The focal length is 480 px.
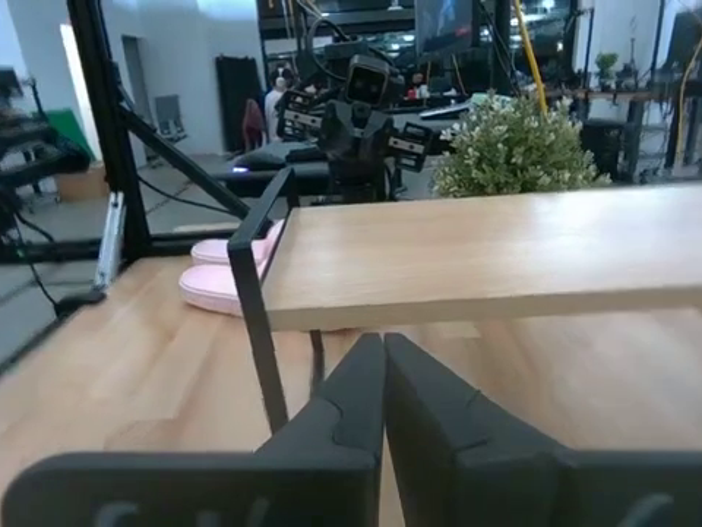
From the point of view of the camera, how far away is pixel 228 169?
1141 millimetres

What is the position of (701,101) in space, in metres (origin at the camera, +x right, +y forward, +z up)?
(2.509, 3.425, 1.158)

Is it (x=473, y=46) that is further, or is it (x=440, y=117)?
(x=440, y=117)

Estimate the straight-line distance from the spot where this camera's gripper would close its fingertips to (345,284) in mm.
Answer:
138

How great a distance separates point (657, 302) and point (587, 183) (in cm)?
35.0

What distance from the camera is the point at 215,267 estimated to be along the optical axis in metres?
0.643

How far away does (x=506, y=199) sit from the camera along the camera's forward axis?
1.304 feet

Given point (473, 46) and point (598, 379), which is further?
point (473, 46)

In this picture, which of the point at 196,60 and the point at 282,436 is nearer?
the point at 282,436

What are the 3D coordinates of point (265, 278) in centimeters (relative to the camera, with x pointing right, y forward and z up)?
(-4.7, 26.1, -0.9)

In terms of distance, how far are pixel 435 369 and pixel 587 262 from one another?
210mm

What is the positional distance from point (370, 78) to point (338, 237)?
0.318 meters

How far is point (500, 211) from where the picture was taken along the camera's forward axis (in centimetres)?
37.1

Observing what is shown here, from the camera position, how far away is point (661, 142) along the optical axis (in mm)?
3666

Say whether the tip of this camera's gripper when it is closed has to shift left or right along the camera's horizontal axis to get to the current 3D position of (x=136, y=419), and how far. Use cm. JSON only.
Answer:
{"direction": "left", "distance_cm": 18.3}

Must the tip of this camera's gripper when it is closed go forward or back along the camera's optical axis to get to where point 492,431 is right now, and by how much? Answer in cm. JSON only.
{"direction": "back", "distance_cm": 4.6}

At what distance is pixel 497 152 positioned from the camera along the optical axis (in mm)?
520

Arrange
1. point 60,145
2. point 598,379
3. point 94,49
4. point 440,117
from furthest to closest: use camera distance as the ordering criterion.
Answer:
point 440,117, point 60,145, point 94,49, point 598,379

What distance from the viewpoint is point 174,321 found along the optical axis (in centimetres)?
54.9

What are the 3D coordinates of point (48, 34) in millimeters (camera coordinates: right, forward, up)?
(-3113, 4802, 2357)

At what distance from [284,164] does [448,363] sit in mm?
797

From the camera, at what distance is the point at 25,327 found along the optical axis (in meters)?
0.558

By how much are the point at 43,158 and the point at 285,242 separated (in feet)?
2.523

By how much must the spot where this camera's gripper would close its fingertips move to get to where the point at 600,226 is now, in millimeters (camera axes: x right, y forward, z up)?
(159, 212, 44)

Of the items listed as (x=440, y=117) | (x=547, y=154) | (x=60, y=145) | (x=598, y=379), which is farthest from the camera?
(x=440, y=117)

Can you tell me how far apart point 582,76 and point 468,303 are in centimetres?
448.6

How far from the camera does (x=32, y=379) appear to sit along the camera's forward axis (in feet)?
1.455
